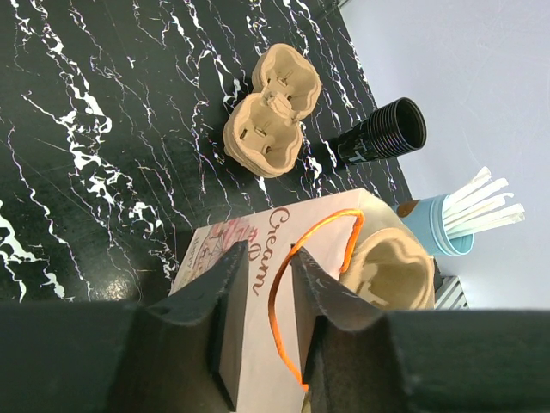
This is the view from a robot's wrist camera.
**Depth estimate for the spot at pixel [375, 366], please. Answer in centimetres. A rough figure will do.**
The camera is 4 cm from the spot at pixel [375, 366].

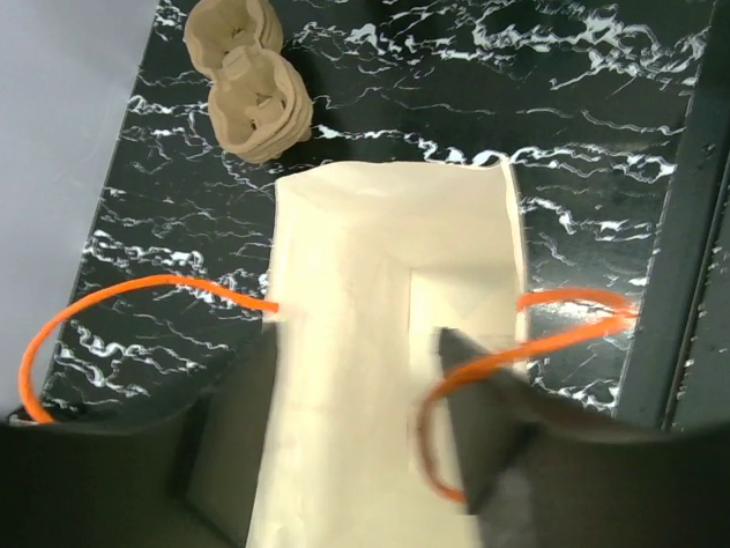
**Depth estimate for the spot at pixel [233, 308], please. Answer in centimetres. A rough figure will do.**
The camera is 55 cm from the spot at pixel [233, 308].

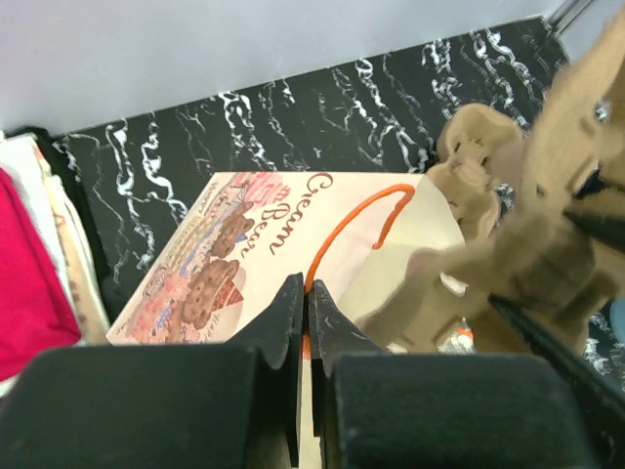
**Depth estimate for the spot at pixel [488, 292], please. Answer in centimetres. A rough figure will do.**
The camera is 16 cm from the spot at pixel [488, 292].

